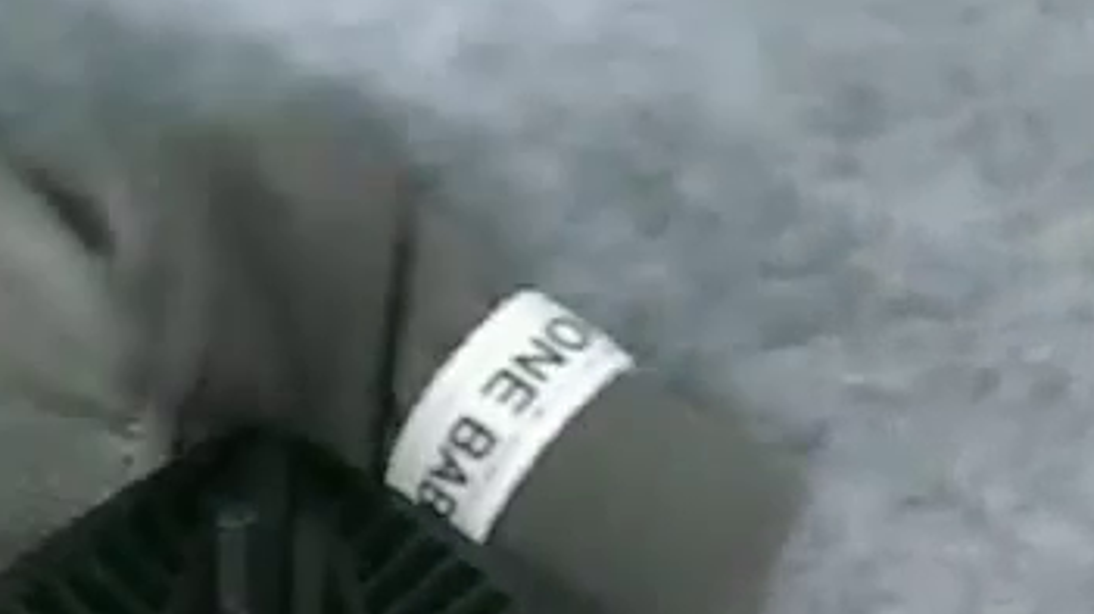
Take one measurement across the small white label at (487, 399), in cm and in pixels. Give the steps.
True size ≈ 1.1 cm
Opposite edges: (443, 362), (545, 449)
Apparent size = √((545 - 443)² + (449 - 362)²) = 134 px
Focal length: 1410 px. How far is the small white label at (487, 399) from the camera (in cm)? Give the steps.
Distance = focal length · true size / apparent size = 1410 · 1.1 / 134 = 11.6 cm
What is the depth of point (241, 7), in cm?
11.7
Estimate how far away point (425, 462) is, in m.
0.121
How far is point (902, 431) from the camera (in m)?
0.128
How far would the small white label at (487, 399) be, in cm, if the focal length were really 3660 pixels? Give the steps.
Distance = focal length · true size / apparent size = 3660 · 1.1 / 134 = 30.0 cm
